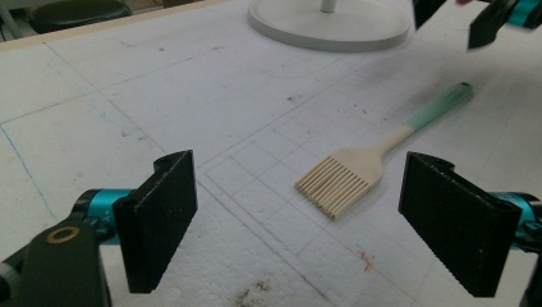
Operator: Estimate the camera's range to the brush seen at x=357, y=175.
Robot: Approximately 16.0 centimeters.
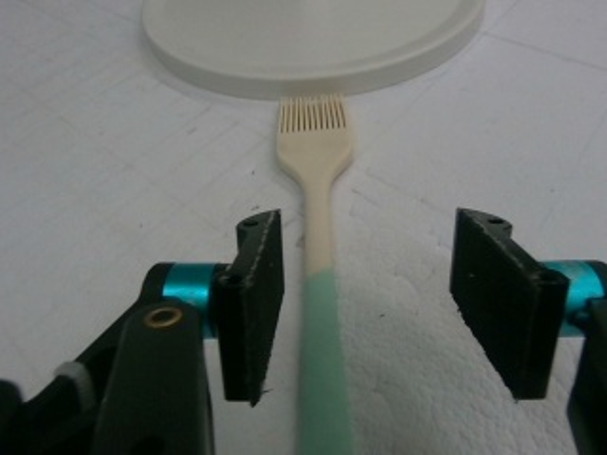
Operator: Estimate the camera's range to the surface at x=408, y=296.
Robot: Approximately 13.0 centimeters.
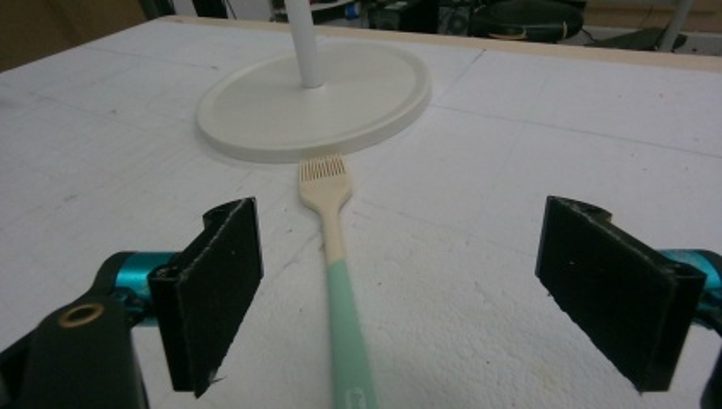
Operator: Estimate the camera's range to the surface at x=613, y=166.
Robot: Approximately 22.0 centimeters.
